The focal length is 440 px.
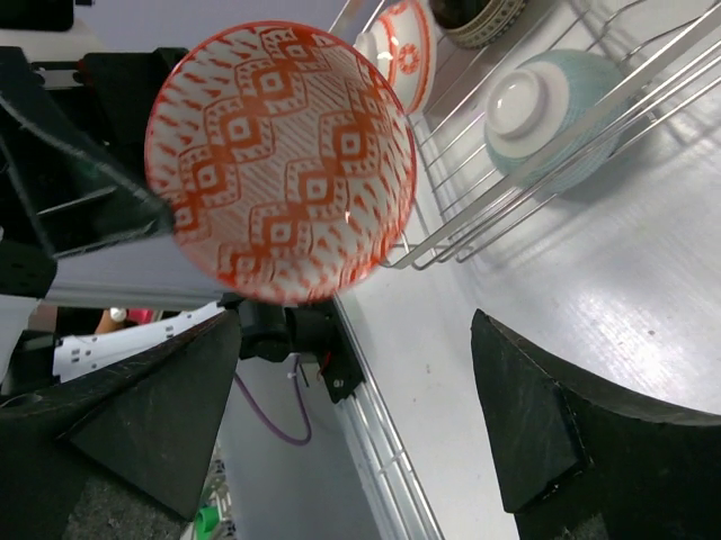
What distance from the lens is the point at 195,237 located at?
0.195 meters

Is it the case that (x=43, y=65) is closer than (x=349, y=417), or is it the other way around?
(x=43, y=65)

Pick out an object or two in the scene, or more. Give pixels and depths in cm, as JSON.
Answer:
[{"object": "patterned bowl", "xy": [282, 158], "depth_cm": 19.2}, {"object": "pale teal bowl", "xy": [552, 101], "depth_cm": 30.6}, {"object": "dish rack", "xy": [497, 192], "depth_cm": 30.2}]

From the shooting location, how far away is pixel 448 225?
1.082 ft

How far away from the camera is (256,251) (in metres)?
0.199

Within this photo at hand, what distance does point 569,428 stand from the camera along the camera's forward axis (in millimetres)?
75

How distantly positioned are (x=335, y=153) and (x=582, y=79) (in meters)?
0.209

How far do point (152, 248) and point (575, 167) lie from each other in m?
0.705

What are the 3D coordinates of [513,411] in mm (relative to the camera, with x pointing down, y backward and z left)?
(34, -105, -34)

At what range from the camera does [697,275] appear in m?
0.290

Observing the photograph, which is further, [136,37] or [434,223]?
[136,37]

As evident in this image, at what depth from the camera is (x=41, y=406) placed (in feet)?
0.227

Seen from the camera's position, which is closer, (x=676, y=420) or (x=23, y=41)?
(x=676, y=420)

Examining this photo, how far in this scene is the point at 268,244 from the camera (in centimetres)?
19.9

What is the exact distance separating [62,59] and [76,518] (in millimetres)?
262

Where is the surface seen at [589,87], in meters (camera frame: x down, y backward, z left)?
(-0.123, -0.299, -0.150)

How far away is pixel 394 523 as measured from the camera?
485 millimetres

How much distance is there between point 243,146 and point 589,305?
286 mm
